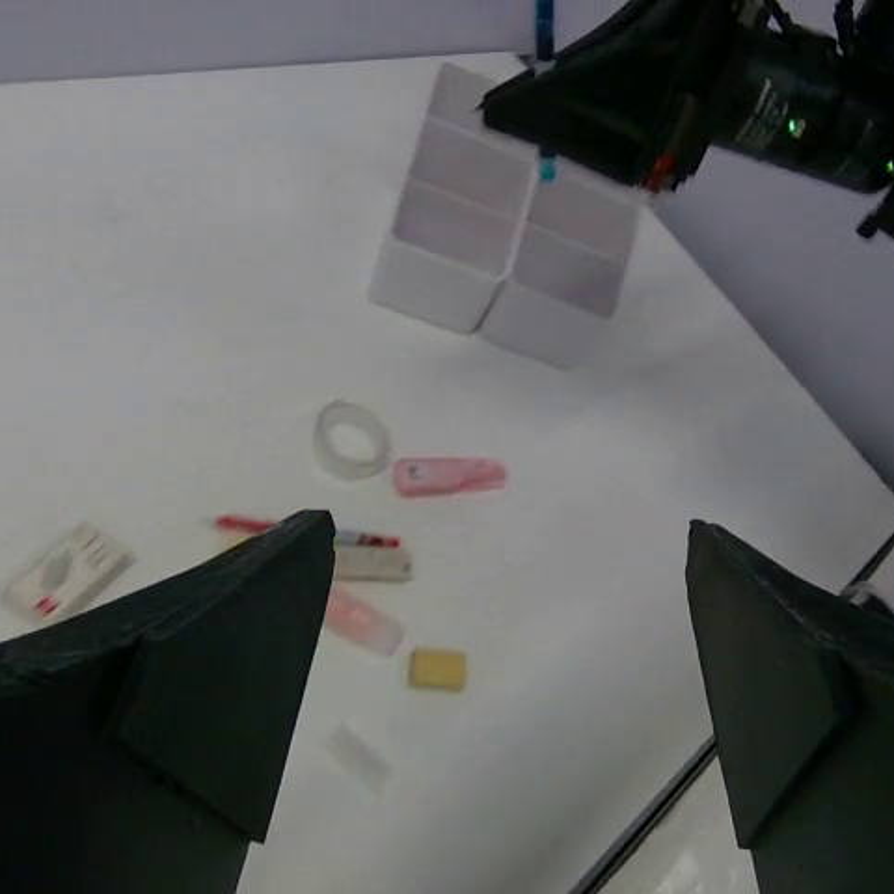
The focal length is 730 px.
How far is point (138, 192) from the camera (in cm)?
54.9
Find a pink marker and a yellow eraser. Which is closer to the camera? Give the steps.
Pink marker: pixel (442, 475), depth ≈ 52.1 cm
Yellow eraser: pixel (436, 669), depth ≈ 44.9 cm
Comparison: 44.9 < 52.1
Closer to the camera: yellow eraser
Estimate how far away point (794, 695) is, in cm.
8.7
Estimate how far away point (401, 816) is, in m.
0.408
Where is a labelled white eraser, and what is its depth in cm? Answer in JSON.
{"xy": [56, 587], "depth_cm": 38.1}
